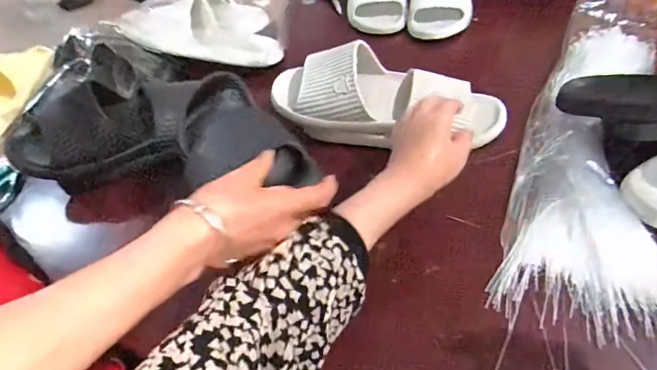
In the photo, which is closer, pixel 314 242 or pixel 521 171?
pixel 314 242

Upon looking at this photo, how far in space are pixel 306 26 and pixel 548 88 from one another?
410 mm

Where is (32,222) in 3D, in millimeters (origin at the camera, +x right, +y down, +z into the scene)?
(-414, 53, 608)

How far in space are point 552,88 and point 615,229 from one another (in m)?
0.25

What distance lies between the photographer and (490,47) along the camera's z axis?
732 millimetres

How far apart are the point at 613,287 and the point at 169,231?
0.40 m

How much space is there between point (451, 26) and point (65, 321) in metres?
0.70

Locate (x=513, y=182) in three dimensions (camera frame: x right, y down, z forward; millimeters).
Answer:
(219, -3, 516)

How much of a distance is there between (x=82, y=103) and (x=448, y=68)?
1.758 ft

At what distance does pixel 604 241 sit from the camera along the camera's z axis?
43.3cm

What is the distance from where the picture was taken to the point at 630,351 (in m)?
0.38

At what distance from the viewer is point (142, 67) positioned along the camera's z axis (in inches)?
27.77

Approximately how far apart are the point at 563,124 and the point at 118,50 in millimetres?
677

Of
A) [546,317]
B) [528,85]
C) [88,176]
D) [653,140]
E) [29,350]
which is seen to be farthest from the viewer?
[528,85]

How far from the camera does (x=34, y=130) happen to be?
0.58 metres

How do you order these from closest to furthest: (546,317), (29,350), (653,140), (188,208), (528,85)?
(29,350) → (188,208) → (546,317) → (653,140) → (528,85)

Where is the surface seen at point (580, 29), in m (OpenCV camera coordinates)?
(0.382, -0.236, 0.660)

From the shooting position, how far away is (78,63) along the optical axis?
28.65 inches

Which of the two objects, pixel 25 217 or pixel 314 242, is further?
pixel 25 217

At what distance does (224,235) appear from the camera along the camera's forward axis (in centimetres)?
31.4

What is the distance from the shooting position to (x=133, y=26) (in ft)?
2.39

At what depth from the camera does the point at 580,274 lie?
1.394 ft

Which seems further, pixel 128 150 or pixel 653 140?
pixel 128 150
